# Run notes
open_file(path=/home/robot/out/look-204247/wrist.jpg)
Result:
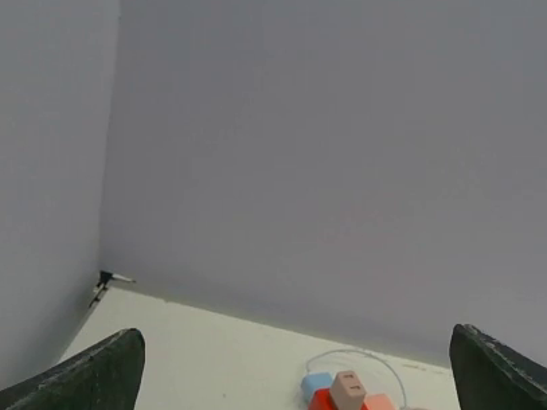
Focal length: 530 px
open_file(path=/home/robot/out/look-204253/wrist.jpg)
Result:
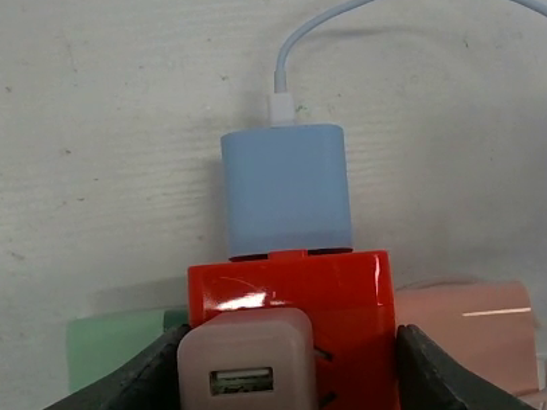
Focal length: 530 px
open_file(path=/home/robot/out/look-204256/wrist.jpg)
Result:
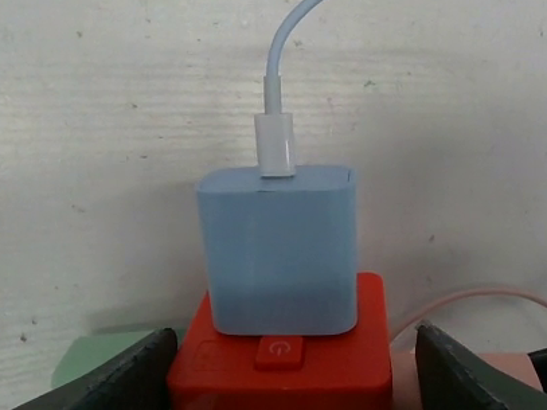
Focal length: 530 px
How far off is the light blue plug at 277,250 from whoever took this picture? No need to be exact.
0.14 metres

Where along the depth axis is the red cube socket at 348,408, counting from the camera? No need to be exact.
0.13 metres

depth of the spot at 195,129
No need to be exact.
0.20 metres

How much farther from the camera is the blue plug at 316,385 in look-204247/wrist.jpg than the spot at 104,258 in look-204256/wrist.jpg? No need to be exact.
0.49 metres

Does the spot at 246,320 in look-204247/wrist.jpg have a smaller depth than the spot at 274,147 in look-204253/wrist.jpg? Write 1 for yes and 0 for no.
0

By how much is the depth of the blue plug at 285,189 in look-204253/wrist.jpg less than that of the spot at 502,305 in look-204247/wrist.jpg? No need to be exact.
0.63 metres

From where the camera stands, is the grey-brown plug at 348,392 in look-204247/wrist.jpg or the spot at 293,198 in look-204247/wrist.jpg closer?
The grey-brown plug at 348,392 in look-204247/wrist.jpg

